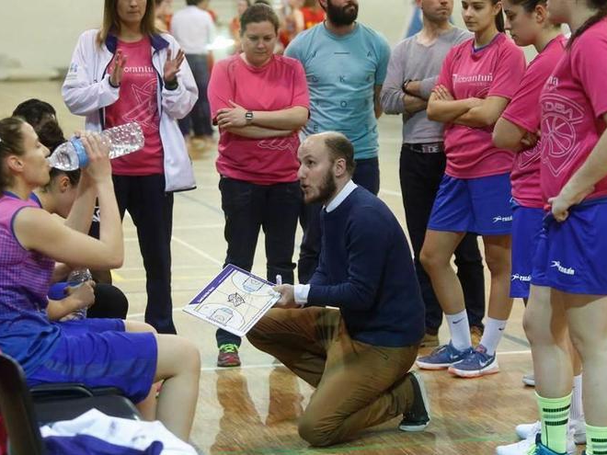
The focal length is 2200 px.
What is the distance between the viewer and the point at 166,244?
9.79 meters

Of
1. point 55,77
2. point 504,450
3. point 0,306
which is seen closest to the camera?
point 0,306

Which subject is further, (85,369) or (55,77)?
(55,77)

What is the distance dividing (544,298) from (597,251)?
0.45 m

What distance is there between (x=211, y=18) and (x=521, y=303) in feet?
53.3

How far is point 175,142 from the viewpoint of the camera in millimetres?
9620

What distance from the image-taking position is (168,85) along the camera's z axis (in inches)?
378

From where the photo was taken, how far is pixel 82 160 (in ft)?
21.8

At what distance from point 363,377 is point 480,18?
1.96 meters

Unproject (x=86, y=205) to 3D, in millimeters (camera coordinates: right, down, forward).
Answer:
(-693, -71, 7050)

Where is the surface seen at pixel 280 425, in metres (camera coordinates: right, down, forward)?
(-0.09, 0.75, 8.37)

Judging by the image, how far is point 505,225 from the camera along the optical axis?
9.46 metres

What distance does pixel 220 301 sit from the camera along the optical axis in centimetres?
767

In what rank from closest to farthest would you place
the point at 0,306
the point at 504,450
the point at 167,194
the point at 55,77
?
the point at 0,306, the point at 504,450, the point at 167,194, the point at 55,77

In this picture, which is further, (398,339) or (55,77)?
(55,77)

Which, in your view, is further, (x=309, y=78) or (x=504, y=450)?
(x=309, y=78)

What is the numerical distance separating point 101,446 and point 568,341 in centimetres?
236

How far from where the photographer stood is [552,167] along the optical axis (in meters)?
6.46

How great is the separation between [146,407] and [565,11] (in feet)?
5.61

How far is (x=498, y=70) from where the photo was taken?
9223 mm

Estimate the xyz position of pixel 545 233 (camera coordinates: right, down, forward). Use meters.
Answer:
(0.72, 0.02, 6.57)

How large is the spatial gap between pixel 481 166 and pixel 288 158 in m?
1.01

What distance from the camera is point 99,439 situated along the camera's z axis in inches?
203
